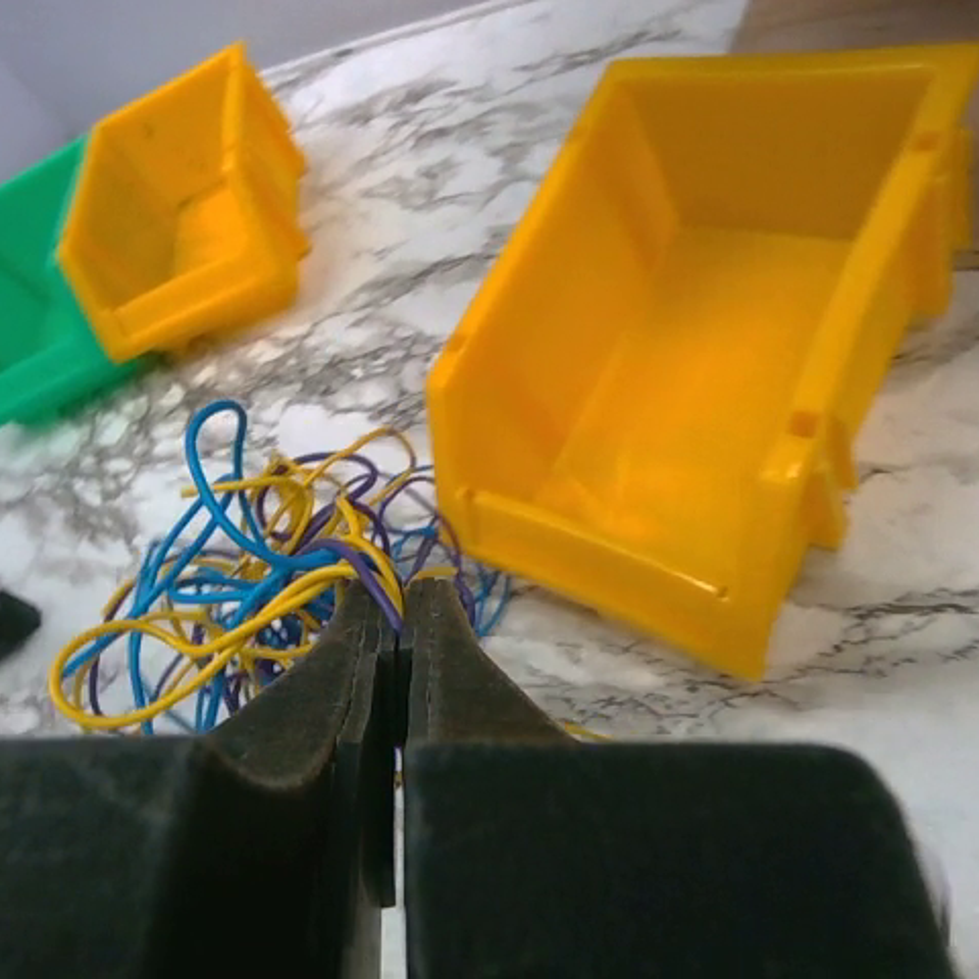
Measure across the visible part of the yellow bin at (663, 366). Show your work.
Physical span ≈ 18.2 cm
Opposite edges: (571, 593), (822, 53)
Span in the image = √((822 − 571)² + (593 − 53)²) = 595 px
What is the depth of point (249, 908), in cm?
4.5
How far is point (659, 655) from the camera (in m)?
0.26
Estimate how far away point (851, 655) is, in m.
0.24
